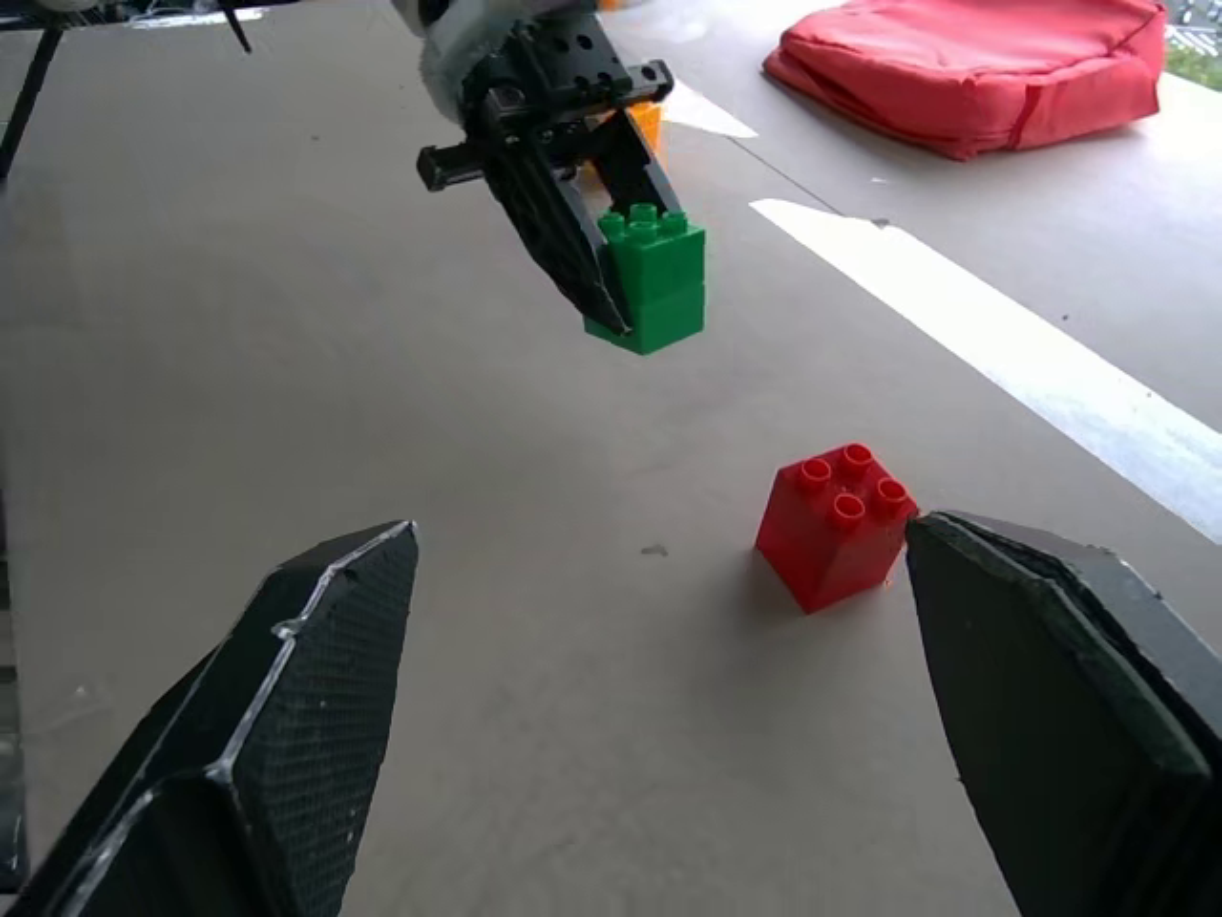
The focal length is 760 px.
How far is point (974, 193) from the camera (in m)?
0.429
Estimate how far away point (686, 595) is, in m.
0.232
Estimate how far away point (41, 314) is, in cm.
31.3
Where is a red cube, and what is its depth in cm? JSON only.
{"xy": [837, 514], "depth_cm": 20.7}
